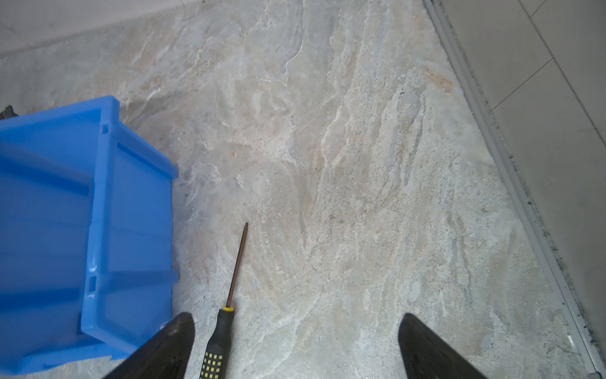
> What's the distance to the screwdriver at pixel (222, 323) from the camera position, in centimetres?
Roughly 24.2cm.
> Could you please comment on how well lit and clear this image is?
The scene is evenly lit and clear enough to make out the main objects, though it looks slightly soft.
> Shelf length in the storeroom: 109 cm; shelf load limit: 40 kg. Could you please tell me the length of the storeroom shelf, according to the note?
109 cm
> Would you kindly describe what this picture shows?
A blue plastic bin and a screwdriver with a dark handle rest on a marbled grey-beige surface, with two dark gripper fingers at the bottom edge.
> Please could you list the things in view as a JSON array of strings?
["blue plastic bin", "screwdriver", "marbled surface", "metal-coloured edge strip", "grey tiles", "dark gripper fingers"]
